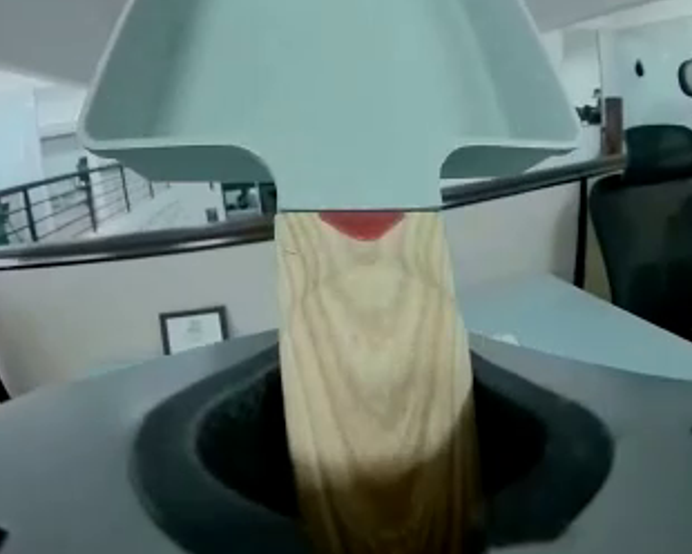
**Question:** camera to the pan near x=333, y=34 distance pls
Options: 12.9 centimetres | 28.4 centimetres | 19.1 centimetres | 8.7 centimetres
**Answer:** 12.9 centimetres

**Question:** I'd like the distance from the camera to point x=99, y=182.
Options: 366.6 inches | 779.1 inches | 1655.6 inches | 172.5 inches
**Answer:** 172.5 inches

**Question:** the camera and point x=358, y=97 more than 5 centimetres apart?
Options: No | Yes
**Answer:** Yes

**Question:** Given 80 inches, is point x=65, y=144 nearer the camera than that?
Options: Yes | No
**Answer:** No

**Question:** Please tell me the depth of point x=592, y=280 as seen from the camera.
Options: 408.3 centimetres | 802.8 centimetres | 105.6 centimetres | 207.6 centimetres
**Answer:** 105.6 centimetres

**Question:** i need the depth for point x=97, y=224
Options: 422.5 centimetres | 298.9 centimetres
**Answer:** 422.5 centimetres

